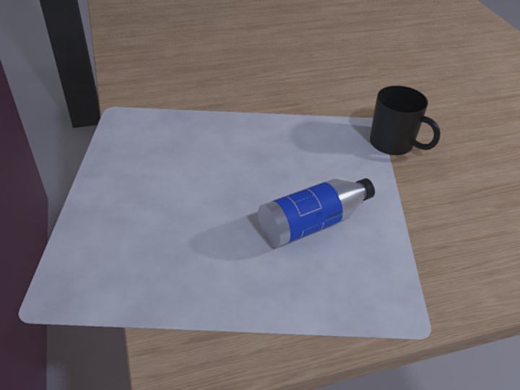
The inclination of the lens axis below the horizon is 44 degrees.
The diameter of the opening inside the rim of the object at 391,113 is 75 mm.
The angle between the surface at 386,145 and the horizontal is 87 degrees.
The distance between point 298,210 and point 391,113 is 243 mm.
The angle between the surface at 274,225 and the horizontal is 88 degrees.
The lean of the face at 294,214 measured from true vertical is 55 degrees.
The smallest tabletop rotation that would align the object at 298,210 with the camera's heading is 59 degrees.
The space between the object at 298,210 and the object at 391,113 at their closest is 116 mm.
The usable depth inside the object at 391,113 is 78 mm.
